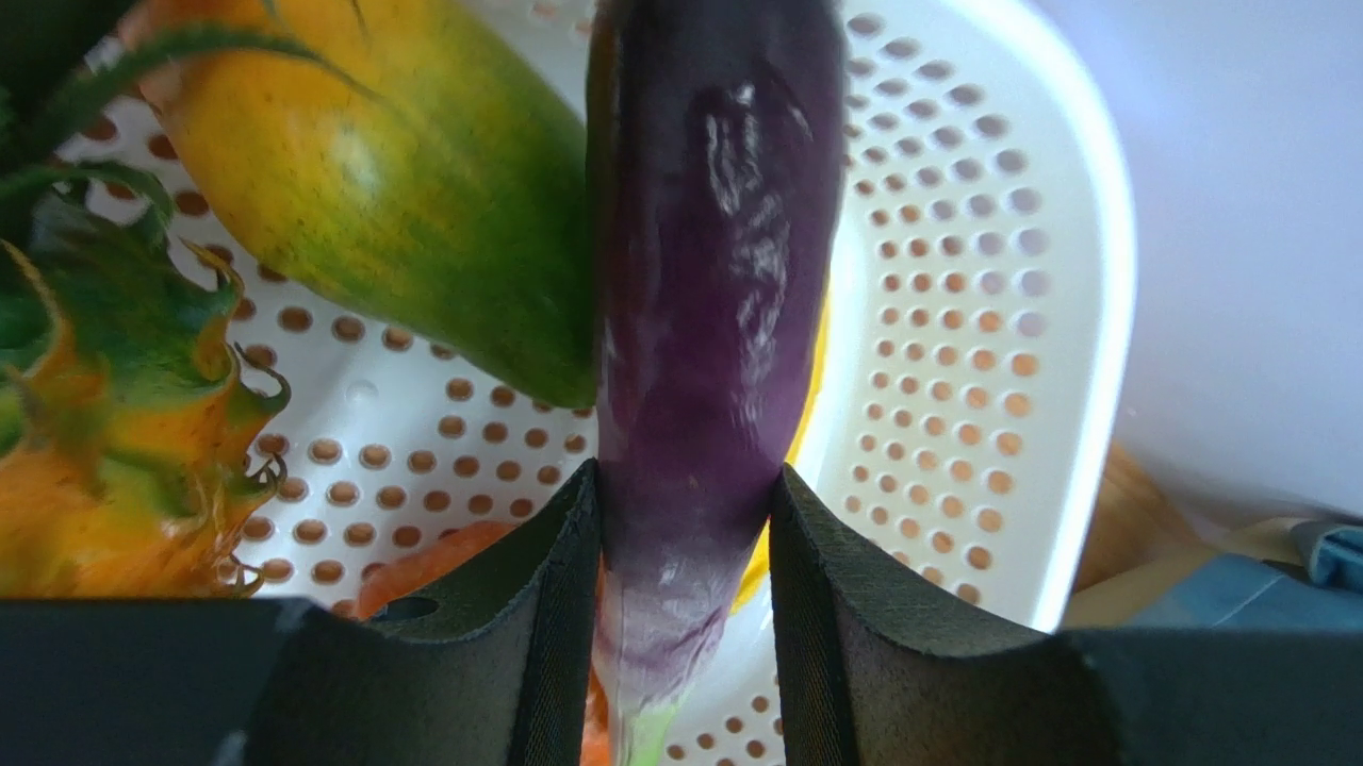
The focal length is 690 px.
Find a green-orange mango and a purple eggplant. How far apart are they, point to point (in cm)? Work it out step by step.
Green-orange mango: at (400, 192), depth ≈ 11.9 cm
Purple eggplant: at (704, 319), depth ≈ 10.0 cm
Difference across the image ≈ 5.7 cm
Depth difference = 11.9 − 10.0 = 1.9 cm
Total distance = √(difference across the image² + depth difference²) = √(5.7² + 1.9²) = 6.0 cm
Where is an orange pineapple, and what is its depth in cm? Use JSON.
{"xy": [112, 415], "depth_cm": 9.2}
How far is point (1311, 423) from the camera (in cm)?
24.6
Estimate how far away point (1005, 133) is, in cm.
17.8
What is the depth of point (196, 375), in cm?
10.3
